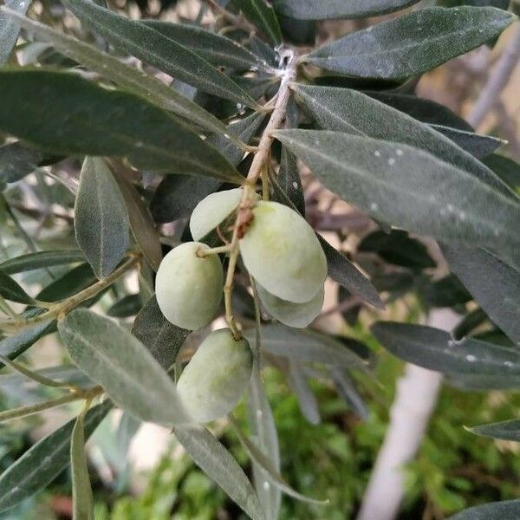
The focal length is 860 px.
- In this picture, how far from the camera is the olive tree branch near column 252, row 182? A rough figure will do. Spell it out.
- Eighteen centimetres.
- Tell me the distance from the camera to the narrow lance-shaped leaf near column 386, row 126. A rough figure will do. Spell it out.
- Twenty centimetres.
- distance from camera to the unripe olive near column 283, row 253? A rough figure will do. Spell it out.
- Seventeen centimetres.
